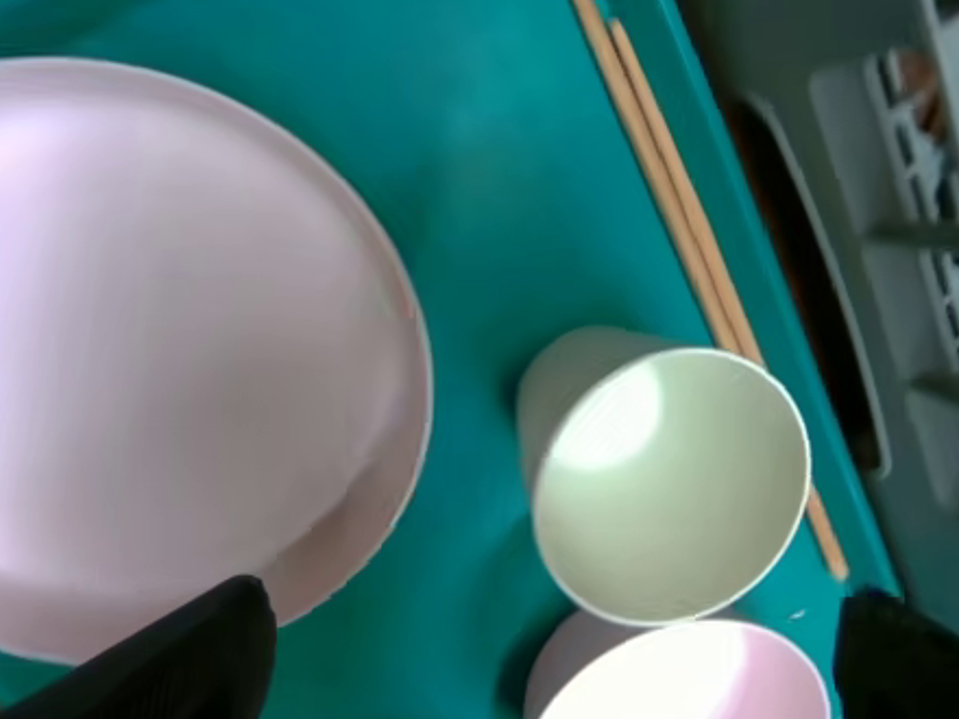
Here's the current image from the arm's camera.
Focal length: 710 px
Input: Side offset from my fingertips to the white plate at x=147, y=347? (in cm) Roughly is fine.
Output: 13 centimeters to the left to line up with the white plate at x=147, y=347.
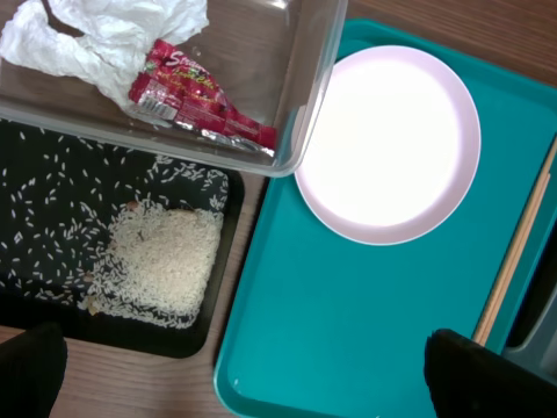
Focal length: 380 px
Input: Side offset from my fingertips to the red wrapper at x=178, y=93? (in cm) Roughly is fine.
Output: 6 centimeters to the left to line up with the red wrapper at x=178, y=93.
